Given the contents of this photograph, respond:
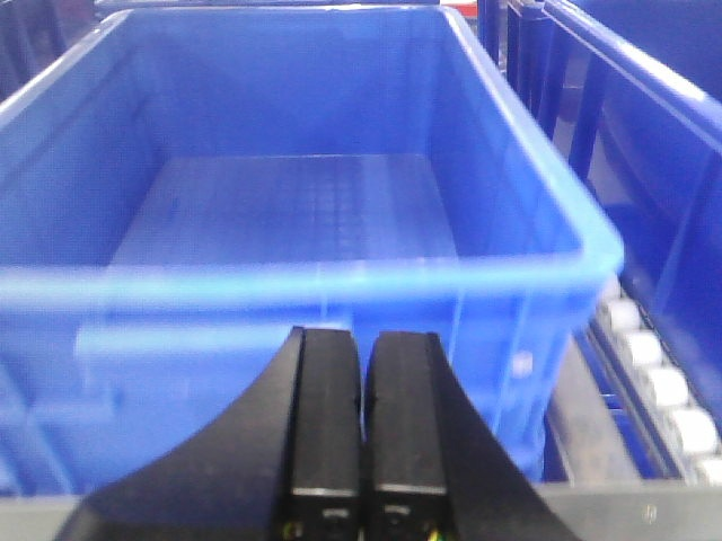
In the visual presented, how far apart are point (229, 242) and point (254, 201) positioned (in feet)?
0.228

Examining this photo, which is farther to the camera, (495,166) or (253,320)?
(495,166)

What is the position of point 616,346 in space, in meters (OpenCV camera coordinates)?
(0.205, 0.077, 0.427)

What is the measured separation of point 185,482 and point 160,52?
0.567m

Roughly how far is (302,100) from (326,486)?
21.74 inches

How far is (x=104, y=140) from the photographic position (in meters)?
0.476

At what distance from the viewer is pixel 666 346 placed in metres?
0.409

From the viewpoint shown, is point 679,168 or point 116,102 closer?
point 679,168

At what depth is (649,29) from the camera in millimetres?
617

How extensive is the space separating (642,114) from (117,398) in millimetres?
390

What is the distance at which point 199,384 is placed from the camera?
0.232 metres

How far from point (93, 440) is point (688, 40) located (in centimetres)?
69.2

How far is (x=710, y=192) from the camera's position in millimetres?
337

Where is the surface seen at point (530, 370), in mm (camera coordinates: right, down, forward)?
(83, 56, 252)

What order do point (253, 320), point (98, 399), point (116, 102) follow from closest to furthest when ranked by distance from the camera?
point (253, 320)
point (98, 399)
point (116, 102)

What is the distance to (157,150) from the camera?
59.8 cm

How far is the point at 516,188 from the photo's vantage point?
1.032ft

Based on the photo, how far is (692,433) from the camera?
0.352 m

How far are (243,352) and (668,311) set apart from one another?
1.072 ft

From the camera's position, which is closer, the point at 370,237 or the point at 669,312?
the point at 669,312

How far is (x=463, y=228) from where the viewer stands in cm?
45.8

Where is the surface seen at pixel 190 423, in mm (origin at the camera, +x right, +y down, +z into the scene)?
(-71, 80, 251)

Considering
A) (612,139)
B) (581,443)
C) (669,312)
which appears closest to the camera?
(581,443)
